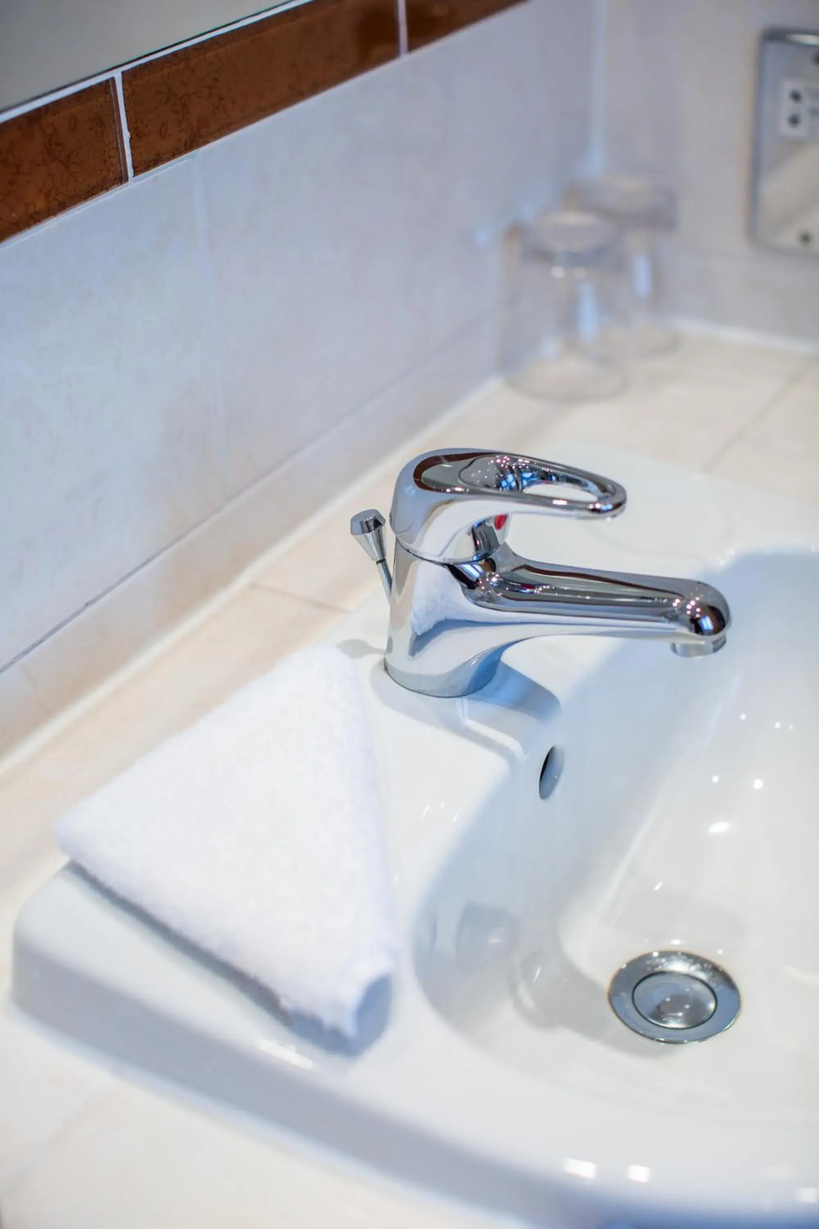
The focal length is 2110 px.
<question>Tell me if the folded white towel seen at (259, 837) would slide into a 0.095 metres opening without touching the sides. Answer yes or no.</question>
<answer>No.</answer>
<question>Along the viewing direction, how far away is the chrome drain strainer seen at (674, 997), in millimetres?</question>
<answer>Somewhere near 932 millimetres.</answer>
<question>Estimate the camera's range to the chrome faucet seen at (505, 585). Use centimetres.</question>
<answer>It's 88.1 centimetres away.</answer>
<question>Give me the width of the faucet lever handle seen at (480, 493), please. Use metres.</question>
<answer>Around 0.043 metres across.</answer>
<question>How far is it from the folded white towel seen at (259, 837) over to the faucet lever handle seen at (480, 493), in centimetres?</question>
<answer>Roughly 16.6 centimetres in a straight line.</answer>
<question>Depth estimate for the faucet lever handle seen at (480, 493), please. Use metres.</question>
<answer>I'd say 0.858 metres.</answer>
